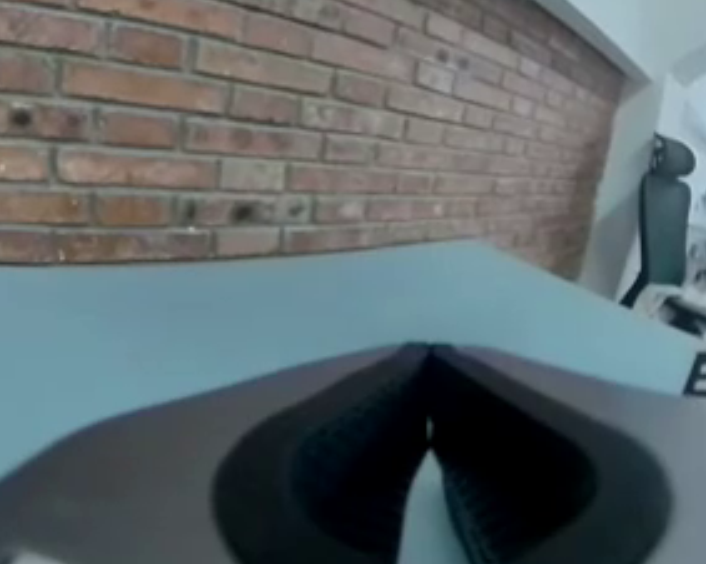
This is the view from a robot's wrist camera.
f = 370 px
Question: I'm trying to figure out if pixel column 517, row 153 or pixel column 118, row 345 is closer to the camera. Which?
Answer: pixel column 118, row 345

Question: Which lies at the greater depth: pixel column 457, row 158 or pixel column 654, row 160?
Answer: pixel column 654, row 160

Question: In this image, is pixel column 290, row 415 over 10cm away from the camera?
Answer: no

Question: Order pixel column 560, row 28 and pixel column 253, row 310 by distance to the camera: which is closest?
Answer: pixel column 253, row 310

